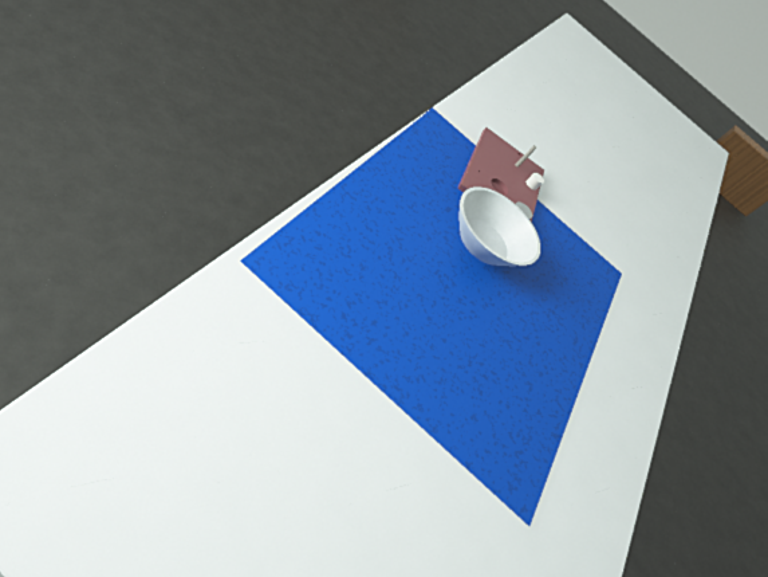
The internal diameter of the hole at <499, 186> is 3 centimeters.
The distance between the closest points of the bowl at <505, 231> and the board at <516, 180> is 3 centimeters.
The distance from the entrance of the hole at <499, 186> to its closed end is 1 centimeter.
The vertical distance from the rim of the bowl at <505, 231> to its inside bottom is 4 centimeters.
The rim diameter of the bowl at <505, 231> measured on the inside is 13 centimeters.
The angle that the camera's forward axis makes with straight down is 49°.
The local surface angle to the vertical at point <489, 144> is 90°.
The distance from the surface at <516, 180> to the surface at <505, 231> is 16 centimeters.
